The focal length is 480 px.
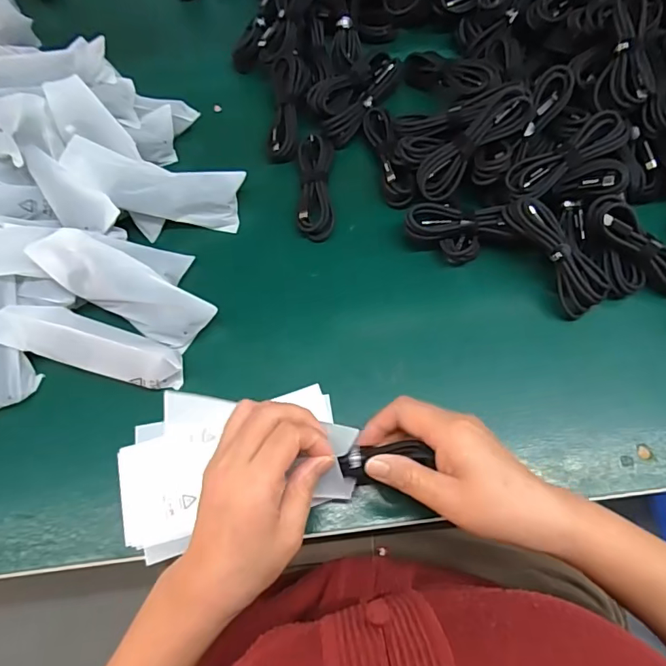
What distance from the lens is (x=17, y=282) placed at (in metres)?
0.41

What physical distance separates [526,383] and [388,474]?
164mm

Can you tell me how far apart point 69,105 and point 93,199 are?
100 millimetres

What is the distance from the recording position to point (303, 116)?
479 millimetres

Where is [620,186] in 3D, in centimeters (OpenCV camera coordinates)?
(23.6, -12.0, 39.2)

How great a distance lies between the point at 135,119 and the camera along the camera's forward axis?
0.48 m

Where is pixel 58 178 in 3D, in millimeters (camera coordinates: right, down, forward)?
(-237, -133, 413)

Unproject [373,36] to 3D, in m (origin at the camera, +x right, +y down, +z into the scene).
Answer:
(0.045, -0.329, 0.532)

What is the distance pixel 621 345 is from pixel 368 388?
0.721ft

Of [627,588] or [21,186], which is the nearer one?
[627,588]

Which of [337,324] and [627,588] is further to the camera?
[337,324]

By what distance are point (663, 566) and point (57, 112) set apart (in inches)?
22.68

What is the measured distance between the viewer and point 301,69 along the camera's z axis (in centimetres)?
48.6

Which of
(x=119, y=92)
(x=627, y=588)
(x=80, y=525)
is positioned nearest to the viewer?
(x=627, y=588)

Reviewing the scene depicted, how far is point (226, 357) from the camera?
41.6 centimetres

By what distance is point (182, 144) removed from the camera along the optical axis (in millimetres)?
508

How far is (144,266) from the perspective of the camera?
1.321 ft

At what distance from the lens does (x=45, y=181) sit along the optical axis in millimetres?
418

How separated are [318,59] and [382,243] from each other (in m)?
0.22

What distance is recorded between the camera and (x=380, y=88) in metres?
0.48

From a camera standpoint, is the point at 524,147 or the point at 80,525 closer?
the point at 80,525

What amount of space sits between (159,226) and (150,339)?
0.392 feet

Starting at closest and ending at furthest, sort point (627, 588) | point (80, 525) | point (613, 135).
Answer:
point (627, 588) < point (80, 525) < point (613, 135)
